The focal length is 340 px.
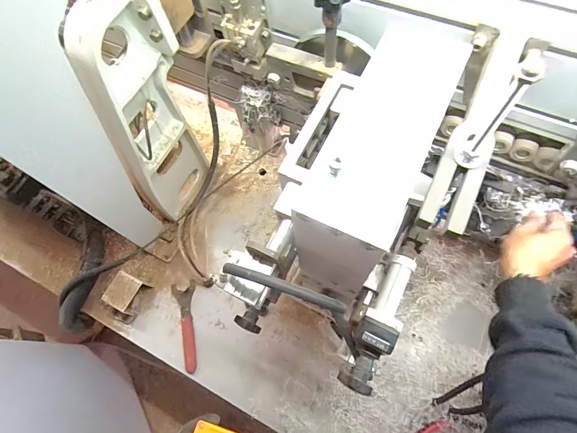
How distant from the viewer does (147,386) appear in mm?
1330

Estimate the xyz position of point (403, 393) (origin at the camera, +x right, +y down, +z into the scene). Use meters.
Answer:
(0.256, 0.395, 0.763)

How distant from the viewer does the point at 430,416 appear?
2.409ft

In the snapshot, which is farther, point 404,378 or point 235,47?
point 404,378

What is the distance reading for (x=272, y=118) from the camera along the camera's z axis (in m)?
0.80

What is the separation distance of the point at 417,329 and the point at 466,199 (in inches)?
23.30

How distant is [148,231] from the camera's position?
88.3 cm

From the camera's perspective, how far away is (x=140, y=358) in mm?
1332

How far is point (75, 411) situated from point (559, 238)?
53.47 inches

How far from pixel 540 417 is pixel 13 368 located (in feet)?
3.84

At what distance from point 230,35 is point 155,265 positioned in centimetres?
60.4

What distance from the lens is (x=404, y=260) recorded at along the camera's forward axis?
493 mm

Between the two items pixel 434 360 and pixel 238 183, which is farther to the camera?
pixel 238 183

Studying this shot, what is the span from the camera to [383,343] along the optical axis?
1.401 feet

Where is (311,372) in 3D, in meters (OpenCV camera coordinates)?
(0.053, 0.362, 0.796)

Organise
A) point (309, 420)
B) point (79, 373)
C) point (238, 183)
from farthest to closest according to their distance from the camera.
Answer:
point (79, 373) → point (238, 183) → point (309, 420)

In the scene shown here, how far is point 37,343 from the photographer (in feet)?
3.27

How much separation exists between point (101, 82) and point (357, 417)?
0.83 metres

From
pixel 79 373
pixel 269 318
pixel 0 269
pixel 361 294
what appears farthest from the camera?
pixel 0 269

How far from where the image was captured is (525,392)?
35.9cm

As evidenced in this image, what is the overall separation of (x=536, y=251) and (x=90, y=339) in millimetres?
1408

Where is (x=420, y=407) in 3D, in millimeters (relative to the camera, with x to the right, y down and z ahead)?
(289, 416, 746)

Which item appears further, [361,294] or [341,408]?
[341,408]
